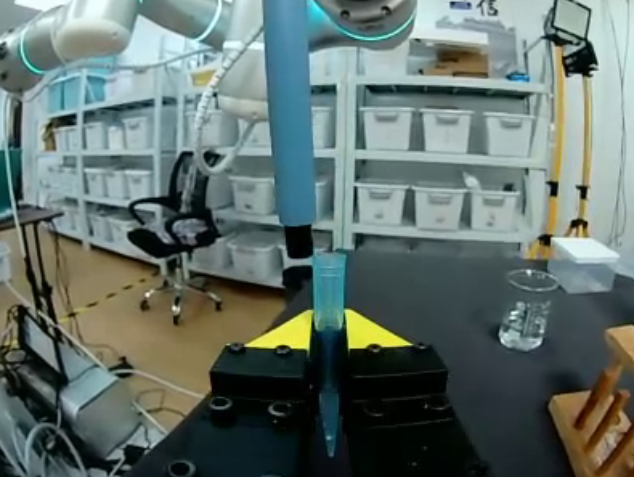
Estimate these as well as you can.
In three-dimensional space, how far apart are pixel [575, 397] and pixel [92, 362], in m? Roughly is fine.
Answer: 1.17 m
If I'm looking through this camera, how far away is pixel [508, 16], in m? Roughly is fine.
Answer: 1.71 m
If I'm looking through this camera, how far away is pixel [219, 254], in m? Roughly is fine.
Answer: 2.25 m
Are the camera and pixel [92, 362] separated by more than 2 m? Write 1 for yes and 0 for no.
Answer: 0
